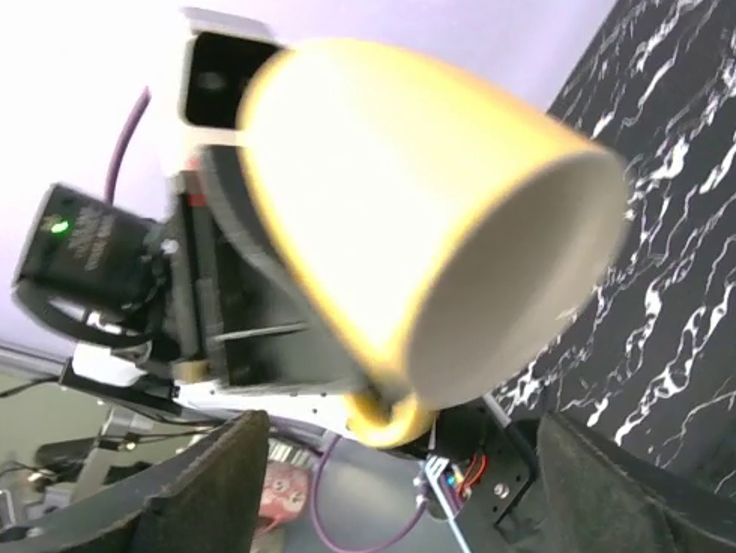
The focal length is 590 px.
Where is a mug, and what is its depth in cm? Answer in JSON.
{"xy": [445, 221], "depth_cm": 12.5}
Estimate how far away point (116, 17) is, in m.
0.60
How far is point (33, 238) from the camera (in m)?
0.27
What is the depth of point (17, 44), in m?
0.59
